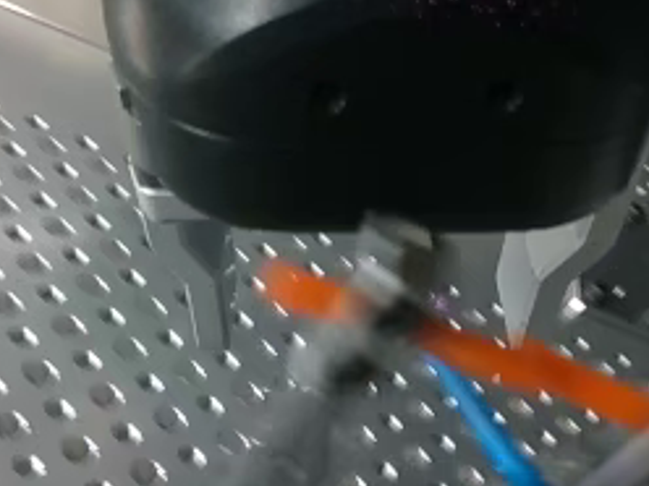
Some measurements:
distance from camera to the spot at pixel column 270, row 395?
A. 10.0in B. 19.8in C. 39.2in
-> A
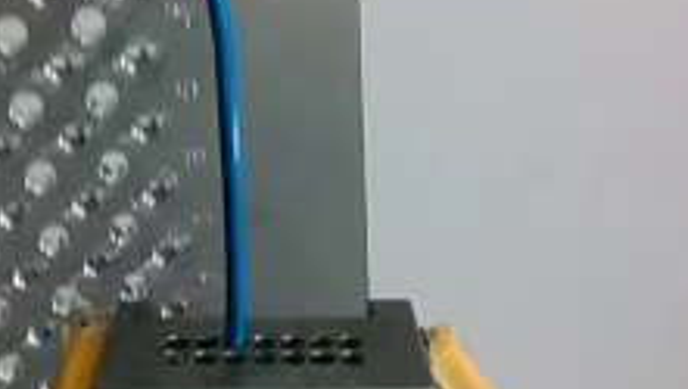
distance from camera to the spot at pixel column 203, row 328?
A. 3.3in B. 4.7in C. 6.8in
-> B
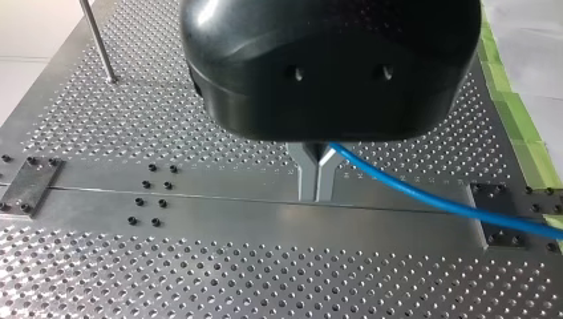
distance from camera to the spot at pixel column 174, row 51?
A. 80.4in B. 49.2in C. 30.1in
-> C
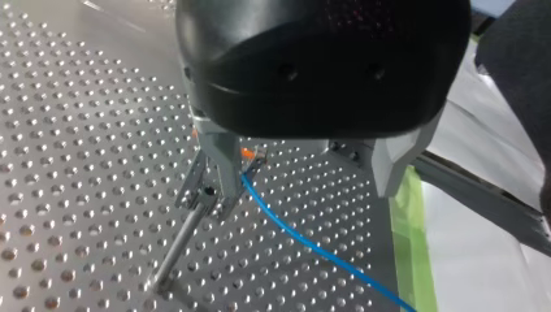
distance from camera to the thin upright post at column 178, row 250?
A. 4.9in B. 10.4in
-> B
